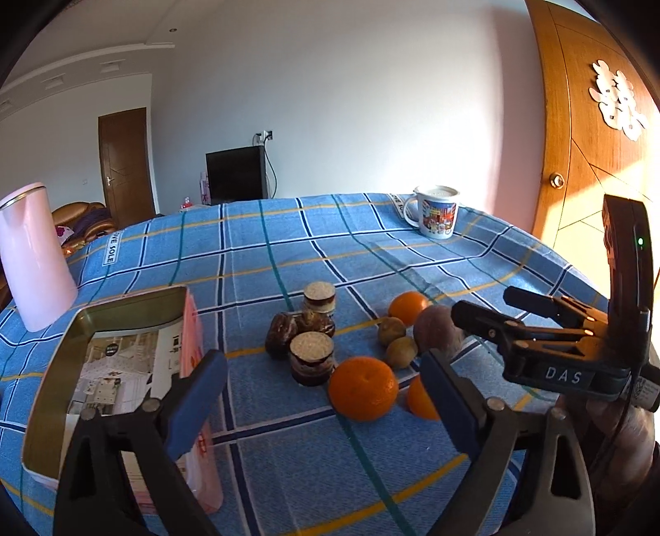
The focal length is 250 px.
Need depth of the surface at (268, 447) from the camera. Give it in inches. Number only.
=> 5.3
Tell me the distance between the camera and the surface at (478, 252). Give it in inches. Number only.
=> 16.2
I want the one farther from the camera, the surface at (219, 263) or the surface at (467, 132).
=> surface at (467, 132)
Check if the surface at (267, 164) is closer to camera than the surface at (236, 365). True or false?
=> false
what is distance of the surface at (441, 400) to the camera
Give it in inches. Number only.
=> 3.2
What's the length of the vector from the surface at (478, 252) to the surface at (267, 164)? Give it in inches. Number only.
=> 63.8
